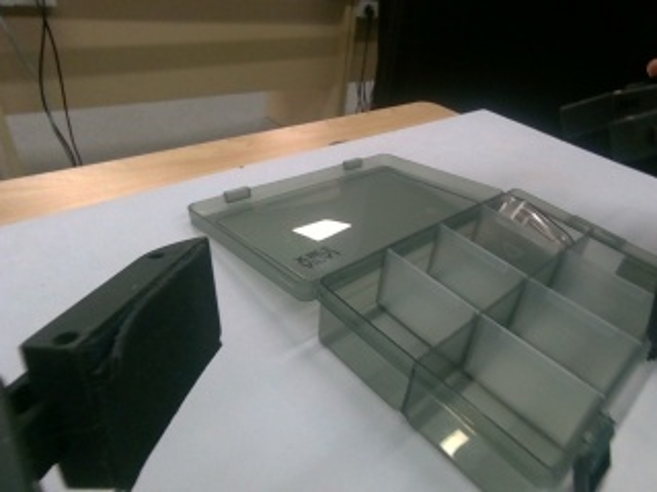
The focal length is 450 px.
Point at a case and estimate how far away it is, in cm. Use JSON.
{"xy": [462, 271], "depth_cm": 27.3}
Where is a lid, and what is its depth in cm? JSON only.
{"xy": [302, 224], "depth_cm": 32.2}
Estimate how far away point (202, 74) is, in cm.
145.8
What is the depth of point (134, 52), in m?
1.299
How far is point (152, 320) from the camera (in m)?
0.069
